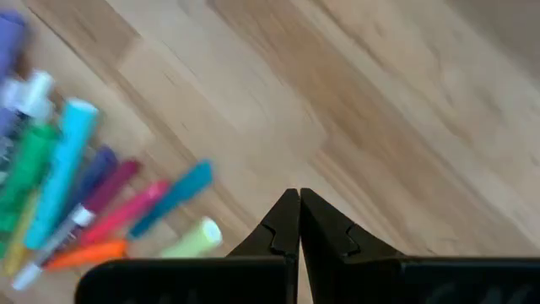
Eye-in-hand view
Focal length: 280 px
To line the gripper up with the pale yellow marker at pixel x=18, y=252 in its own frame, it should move 21.9 centimetres to the left and 9.8 centimetres down.
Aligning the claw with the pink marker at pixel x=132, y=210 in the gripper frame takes 11.4 centimetres to the left and 5.3 centimetres down.
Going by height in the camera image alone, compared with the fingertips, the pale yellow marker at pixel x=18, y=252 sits lower.
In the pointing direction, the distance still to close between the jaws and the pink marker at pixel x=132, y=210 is 7.4 centimetres.
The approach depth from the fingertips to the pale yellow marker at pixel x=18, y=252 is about 8.2 centimetres.
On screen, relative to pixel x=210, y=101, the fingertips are lower.
